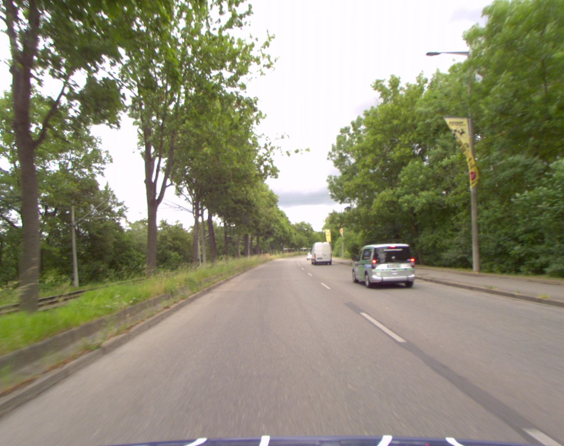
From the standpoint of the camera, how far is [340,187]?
119 ft

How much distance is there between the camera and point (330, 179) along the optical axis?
3609 cm

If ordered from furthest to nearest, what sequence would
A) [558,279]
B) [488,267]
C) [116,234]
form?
1. [116,234]
2. [488,267]
3. [558,279]

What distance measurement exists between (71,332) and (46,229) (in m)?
27.1

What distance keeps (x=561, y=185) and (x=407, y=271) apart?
7.41 m

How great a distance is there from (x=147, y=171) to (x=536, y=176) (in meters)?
15.6

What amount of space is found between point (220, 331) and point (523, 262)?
14906 mm

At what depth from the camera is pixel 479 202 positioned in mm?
19634

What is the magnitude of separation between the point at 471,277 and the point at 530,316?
8.53m

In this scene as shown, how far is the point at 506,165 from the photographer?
52.1 feet

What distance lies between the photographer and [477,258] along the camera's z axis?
18098 millimetres

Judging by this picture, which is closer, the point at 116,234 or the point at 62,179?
the point at 62,179

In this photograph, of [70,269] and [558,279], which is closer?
[558,279]

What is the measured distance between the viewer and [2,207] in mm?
22832

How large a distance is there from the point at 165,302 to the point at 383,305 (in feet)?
20.9

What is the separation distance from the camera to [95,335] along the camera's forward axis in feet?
20.0

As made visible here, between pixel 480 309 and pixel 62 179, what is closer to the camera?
pixel 480 309

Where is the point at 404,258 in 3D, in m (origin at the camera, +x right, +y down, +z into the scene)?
(4.34, 1.29, 13.06)

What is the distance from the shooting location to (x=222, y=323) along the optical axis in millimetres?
8559

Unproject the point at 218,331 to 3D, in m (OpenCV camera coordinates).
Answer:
(-1.42, 2.39, 7.65)

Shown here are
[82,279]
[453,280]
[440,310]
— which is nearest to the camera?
[440,310]

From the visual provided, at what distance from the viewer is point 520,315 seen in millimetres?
8554

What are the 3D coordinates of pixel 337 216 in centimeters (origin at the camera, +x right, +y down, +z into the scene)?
(656, -71, 4423)
